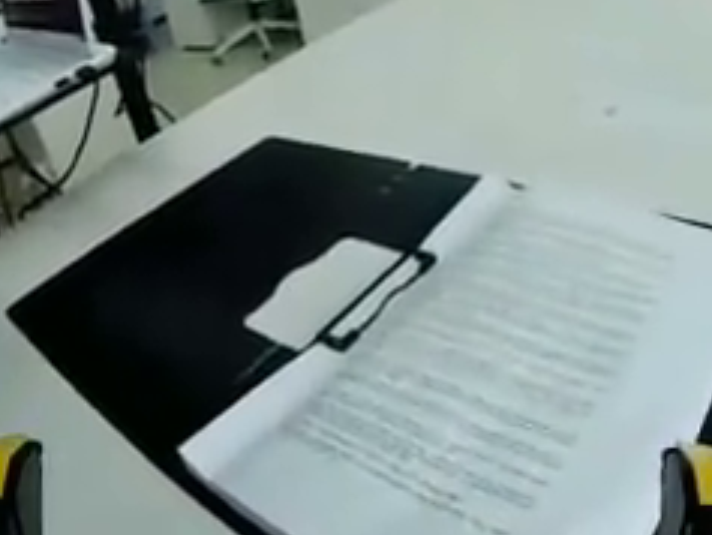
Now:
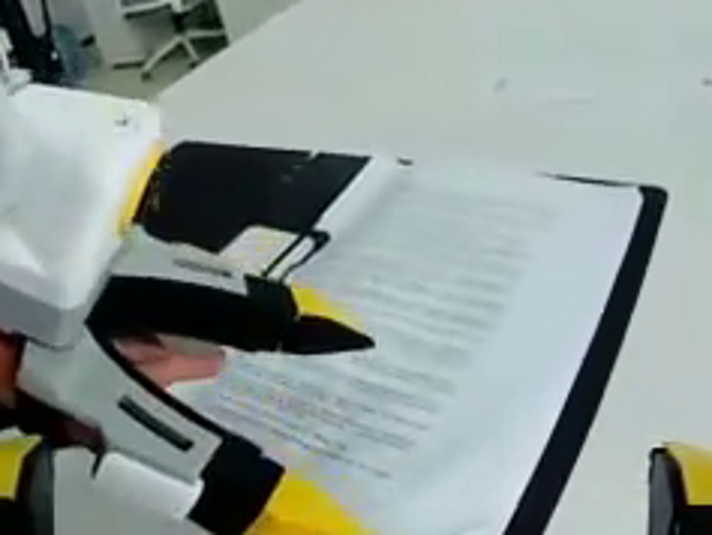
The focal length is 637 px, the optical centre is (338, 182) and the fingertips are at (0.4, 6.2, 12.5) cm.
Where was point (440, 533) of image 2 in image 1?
out of view
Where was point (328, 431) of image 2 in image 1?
[439, 479]
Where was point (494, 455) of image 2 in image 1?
[614, 519]
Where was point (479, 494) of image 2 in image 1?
out of view
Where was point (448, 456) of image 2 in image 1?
[571, 517]
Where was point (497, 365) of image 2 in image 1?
[621, 419]
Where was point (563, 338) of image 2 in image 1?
[684, 393]
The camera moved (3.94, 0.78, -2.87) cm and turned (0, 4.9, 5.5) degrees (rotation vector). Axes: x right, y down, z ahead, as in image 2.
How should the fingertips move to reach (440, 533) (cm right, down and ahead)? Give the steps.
Match in image 1: out of view, so can't triangulate
Depth ~ 22.8 cm
Right of the camera ~ 4.1 cm
Down from the camera ~ 14.2 cm
Offset = (right, down, depth) - fingertips = (4.1, 14.2, 22.8) - (0.4, 6.2, 12.5) = (3.7, 8.0, 10.3) cm
Would closing now pinch that exact spot? no
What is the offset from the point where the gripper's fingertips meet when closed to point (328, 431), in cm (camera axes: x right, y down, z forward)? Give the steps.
Match in image 1: (439, 479)
Lens distortion: too large to triangulate
Depth ~ 29.3 cm
Right of the camera ~ -0.5 cm
Down from the camera ~ 12.1 cm
Offset = (right, down, depth) - fingertips = (-0.5, 12.1, 29.3) - (0.4, 6.2, 12.5) = (-0.9, 5.9, 16.8) cm
Would closing now pinch that exact spot? no
